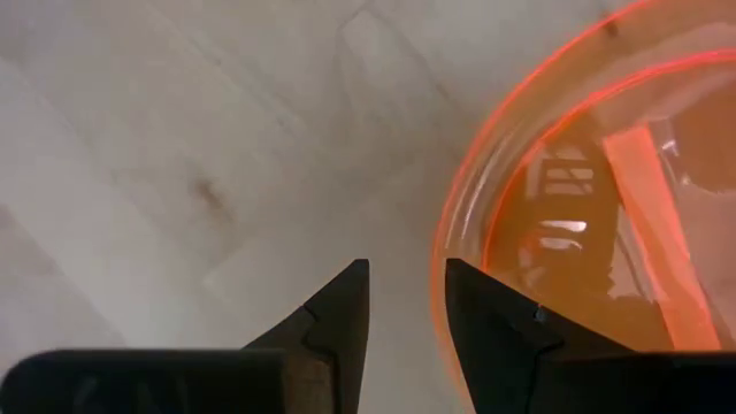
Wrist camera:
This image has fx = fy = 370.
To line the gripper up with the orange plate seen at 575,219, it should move 50mm to the right and 15mm up.
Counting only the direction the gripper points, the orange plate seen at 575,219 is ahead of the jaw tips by 5mm.
